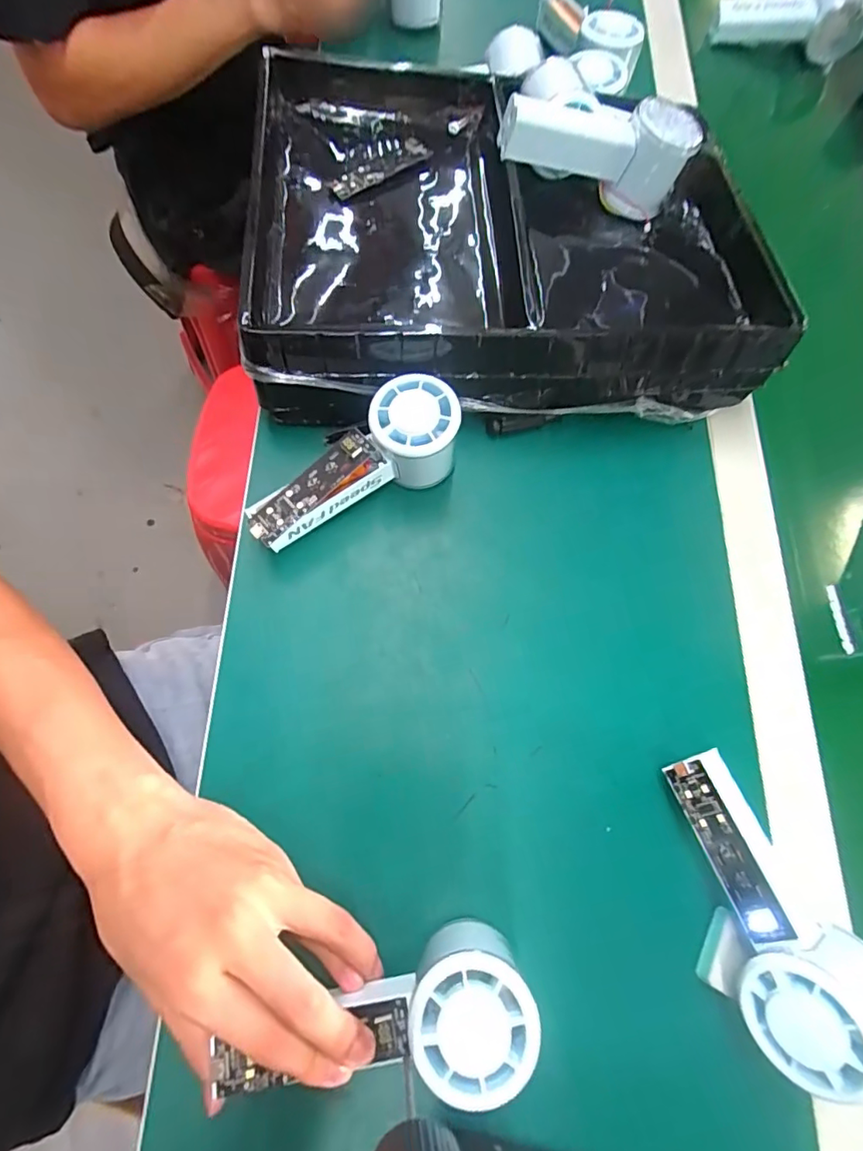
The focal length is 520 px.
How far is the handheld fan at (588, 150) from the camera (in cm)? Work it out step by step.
Endpoints: (512, 94), (678, 175)
True size ~ 14.5 cm
Apparent size = sqrt((678 - 512)**2 + (175 - 94)**2) = 185 px
Distance from the camera = focal length * true size / apparent size = 520 * 14.5 / 185 = 40.8 cm
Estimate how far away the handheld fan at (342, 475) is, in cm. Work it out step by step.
Endpoints: (274, 553), (452, 390)
True size ~ 16.1 cm
Apparent size = sqrt((452 - 274)**2 + (553 - 390)**2) = 241 px
Distance from the camera = focal length * true size / apparent size = 520 * 16.1 / 241 = 34.7 cm
